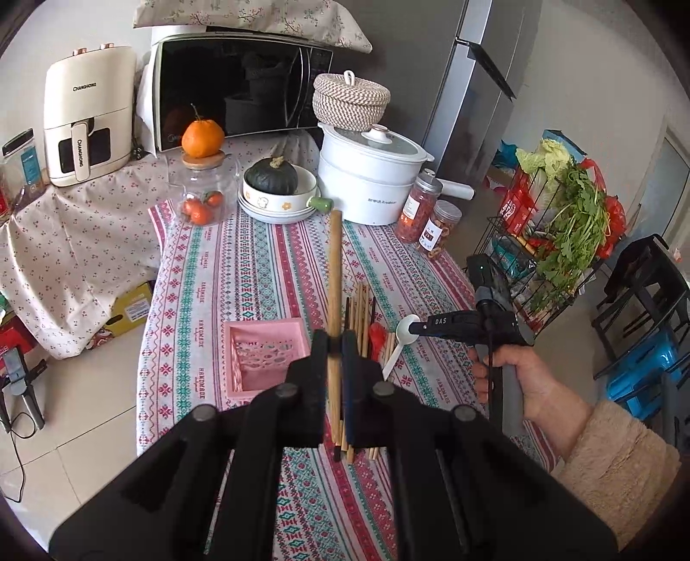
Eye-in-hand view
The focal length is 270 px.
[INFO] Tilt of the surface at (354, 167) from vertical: 4°
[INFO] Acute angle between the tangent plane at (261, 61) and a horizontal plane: 85°
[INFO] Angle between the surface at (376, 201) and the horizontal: 87°
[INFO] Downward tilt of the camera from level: 44°
